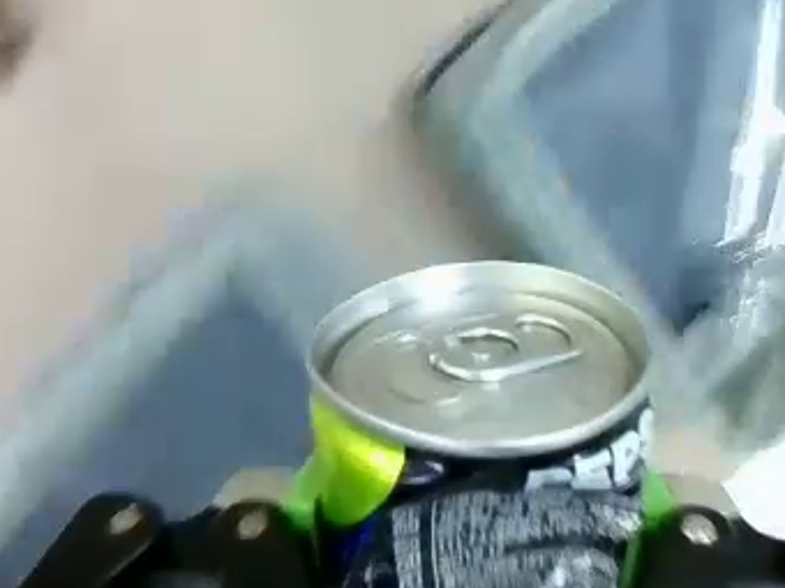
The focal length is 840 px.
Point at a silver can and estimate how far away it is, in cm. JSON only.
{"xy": [479, 358], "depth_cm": 12.3}
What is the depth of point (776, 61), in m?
0.427
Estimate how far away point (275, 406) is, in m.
0.384
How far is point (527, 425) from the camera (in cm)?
11.0
